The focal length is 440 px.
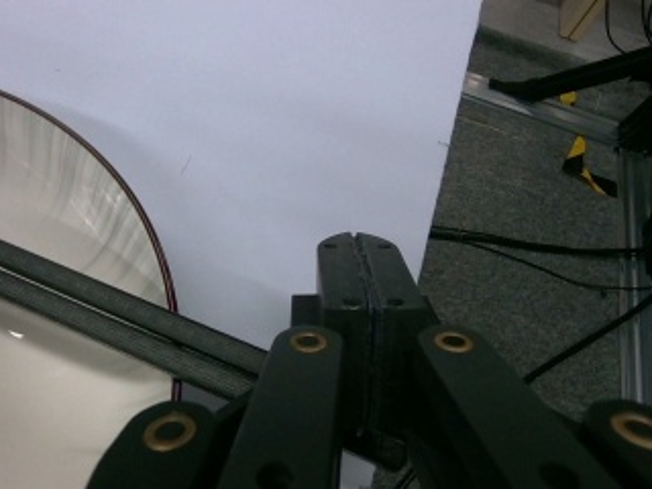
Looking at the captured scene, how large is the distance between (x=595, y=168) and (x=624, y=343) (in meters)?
0.41

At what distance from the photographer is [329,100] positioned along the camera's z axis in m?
0.17

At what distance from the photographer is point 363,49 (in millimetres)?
185

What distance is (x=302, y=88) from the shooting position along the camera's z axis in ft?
0.56

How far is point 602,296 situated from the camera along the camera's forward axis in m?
0.89

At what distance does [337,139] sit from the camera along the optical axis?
16.2cm

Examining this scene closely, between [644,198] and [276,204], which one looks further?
[644,198]

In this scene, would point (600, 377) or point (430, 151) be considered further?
point (600, 377)

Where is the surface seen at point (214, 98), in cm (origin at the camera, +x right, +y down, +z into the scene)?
(-4.1, -5.4, 16.2)

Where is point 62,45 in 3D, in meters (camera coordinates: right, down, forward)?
(-0.100, -0.075, 0.164)

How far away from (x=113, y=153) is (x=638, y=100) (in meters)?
1.40

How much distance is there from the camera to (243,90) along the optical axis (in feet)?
0.55

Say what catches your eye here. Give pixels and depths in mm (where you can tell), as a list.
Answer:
- chopsticks [37, 280]
- plate [15, 184]: 121 mm

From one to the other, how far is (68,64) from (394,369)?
0.16m

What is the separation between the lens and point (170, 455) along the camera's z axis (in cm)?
5.0

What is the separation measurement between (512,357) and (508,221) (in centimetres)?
29.0

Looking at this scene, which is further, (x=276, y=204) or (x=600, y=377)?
(x=600, y=377)

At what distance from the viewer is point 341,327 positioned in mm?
79
